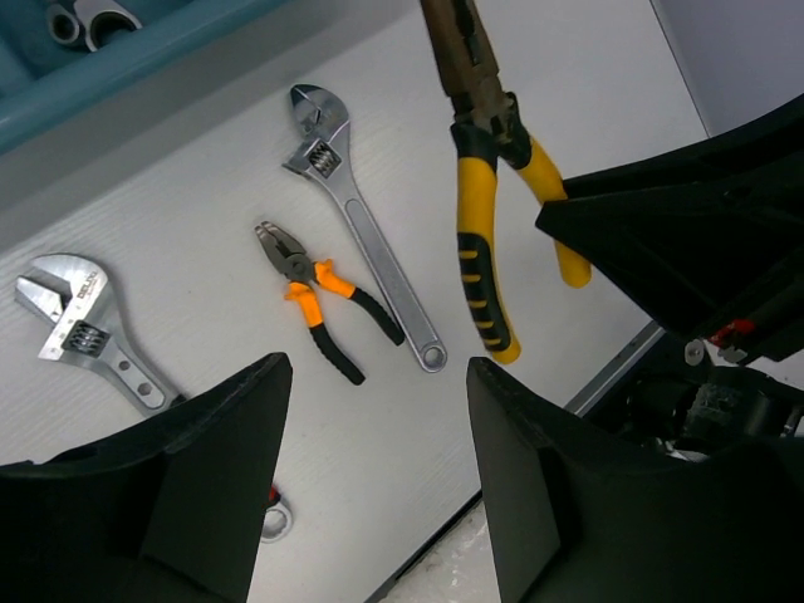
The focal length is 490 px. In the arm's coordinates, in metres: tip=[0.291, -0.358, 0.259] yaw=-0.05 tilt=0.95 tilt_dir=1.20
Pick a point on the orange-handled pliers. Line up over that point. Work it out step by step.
Orange-handled pliers: at (285, 251)
Spot straight below the gripper: (262, 331)
Offset right in the picture ≈ 0.014 m
Offset up in the picture ≈ 0.058 m
Picture right, in the arm's axes = (cos(yaw), sin(yaw)) = (cos(-0.05), sin(-0.05)) = (0.999, -0.050)
Picture up, in the arm's axes = (-sin(yaw), cos(yaw)) = (0.050, 0.999)
Move = offset right × picture right + offset up × picture up = 0.014 × (0.999, -0.050) + 0.058 × (0.050, 0.999) = (0.017, 0.057) m
Goal = tip + move = (0.291, -0.358) + (0.017, 0.057) = (0.308, -0.301) m
Distance to move = √(0.017² + 0.057²) = 0.059 m
Lined up already (within 0.02 m)? 0.059 ≥ 0.02, so no
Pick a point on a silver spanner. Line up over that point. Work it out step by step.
Silver spanner: at (322, 160)
Spot straight below the gripper: (262, 331)
Offset right in the picture ≈ 0.039 m
Offset up in the picture ≈ 0.126 m
Picture right, in the arm's axes = (cos(yaw), sin(yaw)) = (cos(-0.05), sin(-0.05)) = (0.999, -0.050)
Picture up, in the arm's axes = (-sin(yaw), cos(yaw)) = (0.050, 0.999)
Move = offset right × picture right + offset up × picture up = 0.039 × (0.999, -0.050) + 0.126 × (0.050, 0.999) = (0.045, 0.124) m
Goal = tip + move = (0.291, -0.358) + (0.045, 0.124) = (0.336, -0.234) m
Distance to move = √(0.045² + 0.124²) = 0.132 m
Lined up already (within 0.02 m)? 0.132 ≥ 0.02, so no
